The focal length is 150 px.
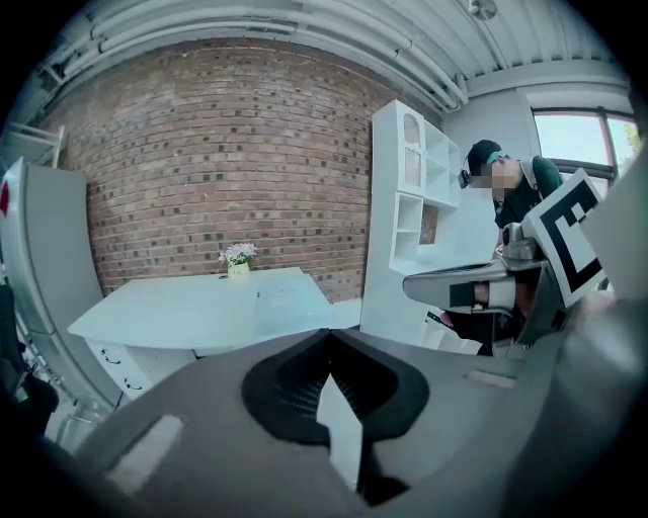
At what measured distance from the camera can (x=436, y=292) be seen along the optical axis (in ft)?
0.393

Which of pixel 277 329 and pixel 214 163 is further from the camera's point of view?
pixel 214 163

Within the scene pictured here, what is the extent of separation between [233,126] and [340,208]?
88.1cm

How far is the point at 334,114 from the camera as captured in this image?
866 millimetres

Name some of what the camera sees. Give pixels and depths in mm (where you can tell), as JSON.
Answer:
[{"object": "panel", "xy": [289, 301], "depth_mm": 496}, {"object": "table", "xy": [182, 308]}]

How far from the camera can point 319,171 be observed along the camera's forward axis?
0.940 m

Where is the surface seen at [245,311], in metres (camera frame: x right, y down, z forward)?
(-0.306, 0.215, 0.529)

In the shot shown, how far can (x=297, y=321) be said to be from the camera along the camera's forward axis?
1.431 feet

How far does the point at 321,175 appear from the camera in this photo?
37.55 inches

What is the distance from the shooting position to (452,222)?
1.324 meters

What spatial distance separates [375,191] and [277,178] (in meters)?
0.674

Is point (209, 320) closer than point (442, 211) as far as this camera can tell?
Yes

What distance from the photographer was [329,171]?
3.171 feet

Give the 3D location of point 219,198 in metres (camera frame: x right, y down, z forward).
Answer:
(-0.613, -0.327, 0.750)

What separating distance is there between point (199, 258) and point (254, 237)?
0.370 meters

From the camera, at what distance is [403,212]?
106.6cm

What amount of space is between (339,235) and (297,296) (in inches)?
27.17

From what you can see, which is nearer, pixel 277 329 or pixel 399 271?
pixel 277 329
